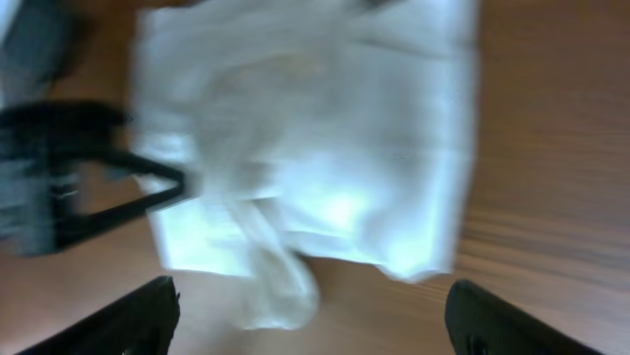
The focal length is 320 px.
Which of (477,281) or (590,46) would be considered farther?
(477,281)

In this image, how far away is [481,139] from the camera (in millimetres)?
167

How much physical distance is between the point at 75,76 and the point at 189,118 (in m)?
0.194

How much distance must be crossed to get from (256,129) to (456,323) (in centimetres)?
18.3

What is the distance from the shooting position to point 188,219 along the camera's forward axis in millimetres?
278

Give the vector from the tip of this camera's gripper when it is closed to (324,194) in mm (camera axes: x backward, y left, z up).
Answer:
(-117, -8, 23)

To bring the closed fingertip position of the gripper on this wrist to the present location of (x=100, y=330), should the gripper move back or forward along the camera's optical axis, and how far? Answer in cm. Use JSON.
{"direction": "back", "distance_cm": 3.3}

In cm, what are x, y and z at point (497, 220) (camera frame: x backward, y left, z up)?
(-16.9, -9.9, -2.3)

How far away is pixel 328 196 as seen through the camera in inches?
8.30

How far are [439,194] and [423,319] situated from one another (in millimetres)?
79

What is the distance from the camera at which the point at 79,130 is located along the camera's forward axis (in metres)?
0.245

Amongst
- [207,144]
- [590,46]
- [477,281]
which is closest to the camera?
[590,46]

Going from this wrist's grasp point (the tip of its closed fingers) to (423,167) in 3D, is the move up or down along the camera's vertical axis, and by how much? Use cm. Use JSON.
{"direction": "up", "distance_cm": 4.0}

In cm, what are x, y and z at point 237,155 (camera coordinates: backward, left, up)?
(-24.4, 5.7, 1.6)

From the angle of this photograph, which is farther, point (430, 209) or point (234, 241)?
point (234, 241)

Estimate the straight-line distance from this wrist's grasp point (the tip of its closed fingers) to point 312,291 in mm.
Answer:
148

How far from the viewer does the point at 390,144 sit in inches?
7.55

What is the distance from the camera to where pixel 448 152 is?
6.94 inches

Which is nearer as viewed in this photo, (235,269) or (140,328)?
(140,328)

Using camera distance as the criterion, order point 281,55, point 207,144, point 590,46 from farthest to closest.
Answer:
point 207,144 > point 281,55 > point 590,46

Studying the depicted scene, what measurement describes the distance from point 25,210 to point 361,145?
7.11 inches

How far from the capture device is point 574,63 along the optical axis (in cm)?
14.5

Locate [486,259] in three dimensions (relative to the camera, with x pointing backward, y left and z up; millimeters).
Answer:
(-174, -96, -46)

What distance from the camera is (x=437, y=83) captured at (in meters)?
0.174

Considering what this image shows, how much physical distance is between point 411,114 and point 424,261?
0.287 ft

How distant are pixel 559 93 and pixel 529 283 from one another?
97 millimetres

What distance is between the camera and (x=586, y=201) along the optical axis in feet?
0.491
